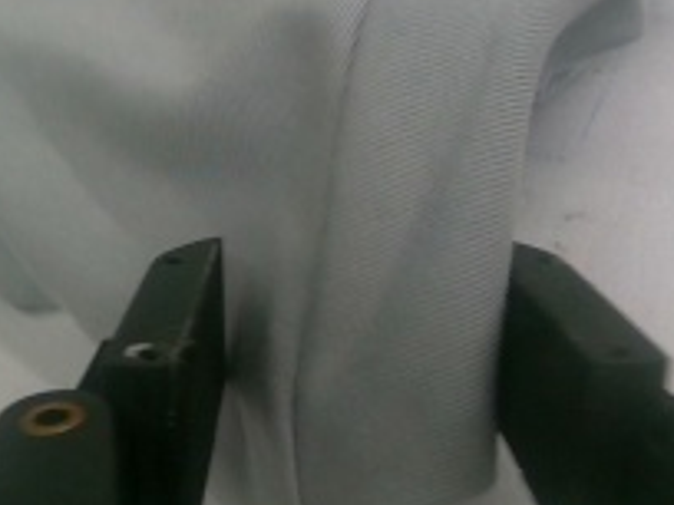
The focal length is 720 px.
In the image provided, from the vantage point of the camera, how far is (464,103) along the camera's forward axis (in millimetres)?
86

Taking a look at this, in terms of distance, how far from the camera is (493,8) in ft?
0.290

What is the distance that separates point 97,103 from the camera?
0.126 metres

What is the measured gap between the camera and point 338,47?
90 mm

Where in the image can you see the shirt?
[166, 44]

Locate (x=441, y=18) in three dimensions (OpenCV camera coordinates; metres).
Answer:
(0.012, -0.028, 0.088)

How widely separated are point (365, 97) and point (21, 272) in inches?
3.29

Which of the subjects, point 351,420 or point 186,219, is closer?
point 351,420

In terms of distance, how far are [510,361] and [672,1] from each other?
141 millimetres

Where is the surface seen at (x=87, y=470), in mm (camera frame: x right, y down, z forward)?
(-21, 18, 59)

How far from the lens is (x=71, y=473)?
2.30 inches

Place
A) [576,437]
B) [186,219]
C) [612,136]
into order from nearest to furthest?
[576,437]
[186,219]
[612,136]

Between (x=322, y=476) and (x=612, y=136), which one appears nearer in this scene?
(x=322, y=476)

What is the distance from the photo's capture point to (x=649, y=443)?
72 mm

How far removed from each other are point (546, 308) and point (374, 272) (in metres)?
0.020

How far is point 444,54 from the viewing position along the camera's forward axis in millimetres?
87

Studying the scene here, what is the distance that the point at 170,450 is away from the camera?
0.070 meters

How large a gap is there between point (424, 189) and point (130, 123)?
60 millimetres
